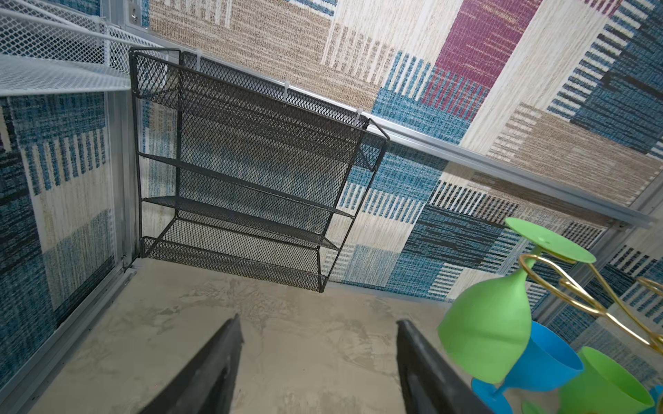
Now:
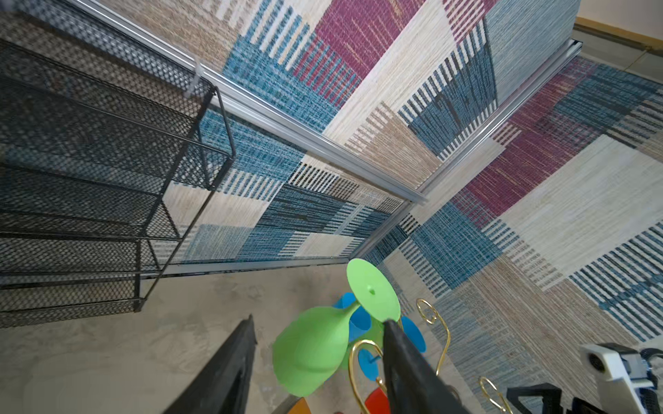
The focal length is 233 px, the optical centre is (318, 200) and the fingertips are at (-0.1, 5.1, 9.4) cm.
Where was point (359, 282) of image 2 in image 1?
[529, 234]
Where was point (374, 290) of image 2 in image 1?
[549, 242]
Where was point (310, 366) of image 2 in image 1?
[485, 332]
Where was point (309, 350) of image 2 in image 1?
[481, 315]
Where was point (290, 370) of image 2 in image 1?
[461, 339]
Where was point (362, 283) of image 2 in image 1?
[532, 235]
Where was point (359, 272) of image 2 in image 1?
[528, 228]
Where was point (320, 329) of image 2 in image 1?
[493, 293]
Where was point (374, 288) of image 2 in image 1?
[548, 241]
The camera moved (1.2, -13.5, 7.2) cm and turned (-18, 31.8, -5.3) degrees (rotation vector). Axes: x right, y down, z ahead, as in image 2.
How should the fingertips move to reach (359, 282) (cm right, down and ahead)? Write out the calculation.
In image 1: (529, 234)
Lens distortion: small
Without the rotation = (529, 234) rotated by (18, -31.8, 5.3) degrees = (360, 169)
Disparity in y = 169 - 282 = -113 px
Pixels from centre = 169 - 200 = -31 px
Depth = (focal length · move down - pixels from centre · move ahead) / disparity = (233 · (-13.5) - (-31) · 7.2) / (-113) = (-3145.5 - (-223.2)) / (-113) = -2922.3 / (-113) = 25.9 cm
Right of the camera ≈ 4.6 cm
Down from the camera ≈ 8.6 cm
From the fingertips = (right, down, depth) - fingertips = (4.6, 8.6, 25.9) - (-0.1, 5.1, 9.4) = (4.7, 3.5, 16.5) cm
Would closing now pinch that exact spot? no
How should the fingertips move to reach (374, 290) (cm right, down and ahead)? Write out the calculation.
In image 1: (549, 242)
Lens distortion: small
Without the rotation = (549, 242) rotated by (18, -31.8, 5.3) degrees = (370, 176)
Disparity in y = 176 - 290 = -114 px
Pixels from centre = 176 - 200 = -24 px
Depth = (focal length · move down - pixels from centre · move ahead) / disparity = (233 · (-13.5) - (-24) · 7.2) / (-114) = (-3145.5 - (-172.8)) / (-114) = -2972.7 / (-114) = 26.1 cm
Right of the camera ≈ 6.3 cm
Down from the camera ≈ 9.5 cm
From the fingertips = (right, down, depth) - fingertips = (6.3, 9.5, 26.1) - (-0.1, 5.1, 9.4) = (6.4, 4.4, 16.7) cm
Would closing now pinch that exact spot? no
